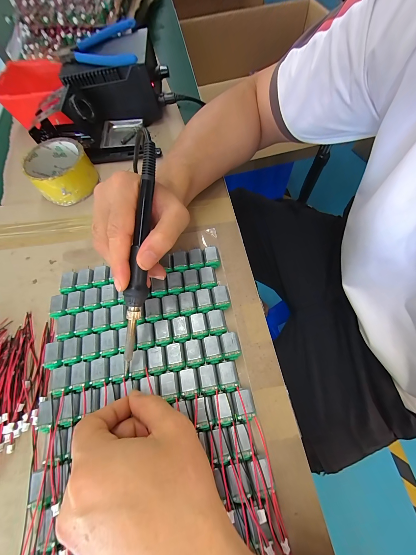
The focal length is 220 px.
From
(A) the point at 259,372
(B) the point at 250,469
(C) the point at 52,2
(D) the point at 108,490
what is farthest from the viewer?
(C) the point at 52,2

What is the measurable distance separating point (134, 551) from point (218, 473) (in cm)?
9.6

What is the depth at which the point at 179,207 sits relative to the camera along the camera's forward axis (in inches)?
8.28

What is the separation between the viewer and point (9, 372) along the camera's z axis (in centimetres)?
23.1

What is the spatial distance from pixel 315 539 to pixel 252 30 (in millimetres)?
1292

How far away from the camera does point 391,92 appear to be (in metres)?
0.201

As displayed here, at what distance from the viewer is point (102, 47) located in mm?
363

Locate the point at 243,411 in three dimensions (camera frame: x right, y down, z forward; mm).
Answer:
(33, 124, 206)

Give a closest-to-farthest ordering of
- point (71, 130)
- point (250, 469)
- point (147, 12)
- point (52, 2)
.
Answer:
point (250, 469), point (71, 130), point (52, 2), point (147, 12)

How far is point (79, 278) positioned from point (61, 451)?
0.557 feet

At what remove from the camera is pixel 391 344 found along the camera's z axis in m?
0.302

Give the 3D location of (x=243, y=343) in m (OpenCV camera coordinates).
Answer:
(0.039, 0.072, 0.246)

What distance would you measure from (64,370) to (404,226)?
14.83 inches

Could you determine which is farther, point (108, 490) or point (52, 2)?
point (52, 2)

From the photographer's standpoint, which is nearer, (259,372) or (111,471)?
(111,471)

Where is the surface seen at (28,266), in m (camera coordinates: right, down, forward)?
(-0.236, -0.015, 0.293)

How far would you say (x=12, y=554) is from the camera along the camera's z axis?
0.601 ft

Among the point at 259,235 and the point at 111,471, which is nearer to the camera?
the point at 111,471

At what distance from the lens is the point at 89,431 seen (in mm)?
147

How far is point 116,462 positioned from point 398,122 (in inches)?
13.83

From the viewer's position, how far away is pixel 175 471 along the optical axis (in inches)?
5.14

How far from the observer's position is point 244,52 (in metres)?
0.875
